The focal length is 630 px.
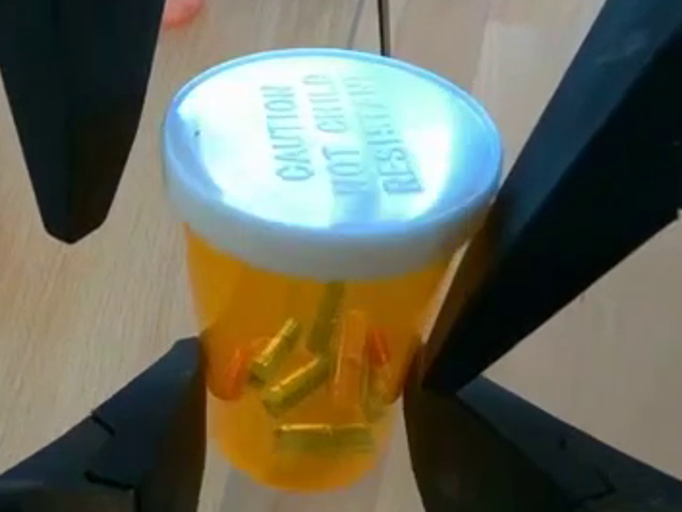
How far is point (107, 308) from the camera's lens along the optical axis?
0.205m

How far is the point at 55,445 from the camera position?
2.49 inches

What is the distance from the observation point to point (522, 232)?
0.076 metres

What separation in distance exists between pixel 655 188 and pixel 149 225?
0.172 metres

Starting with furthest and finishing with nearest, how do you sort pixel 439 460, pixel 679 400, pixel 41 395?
pixel 679 400 > pixel 41 395 > pixel 439 460

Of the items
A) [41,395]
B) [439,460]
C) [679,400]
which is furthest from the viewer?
[679,400]

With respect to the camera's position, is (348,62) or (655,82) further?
(348,62)

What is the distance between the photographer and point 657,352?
0.323m

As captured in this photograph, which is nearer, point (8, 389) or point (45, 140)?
point (45, 140)

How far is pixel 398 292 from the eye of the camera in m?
0.081

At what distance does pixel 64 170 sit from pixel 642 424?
1.018 feet

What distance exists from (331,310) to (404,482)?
0.261m

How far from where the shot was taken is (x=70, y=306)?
20.6 centimetres

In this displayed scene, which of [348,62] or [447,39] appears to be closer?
[348,62]

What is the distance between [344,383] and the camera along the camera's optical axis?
9.1 centimetres

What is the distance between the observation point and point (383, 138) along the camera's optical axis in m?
0.085

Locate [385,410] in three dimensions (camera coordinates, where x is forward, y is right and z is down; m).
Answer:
(0.101, 0.007, 0.025)

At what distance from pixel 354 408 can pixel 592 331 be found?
0.263 meters

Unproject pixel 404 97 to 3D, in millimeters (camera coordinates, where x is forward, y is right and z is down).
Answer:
(93, 9, -23)

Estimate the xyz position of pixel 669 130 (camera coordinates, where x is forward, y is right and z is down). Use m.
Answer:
(0.070, 0.034, -0.013)

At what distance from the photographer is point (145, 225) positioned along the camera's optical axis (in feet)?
0.697
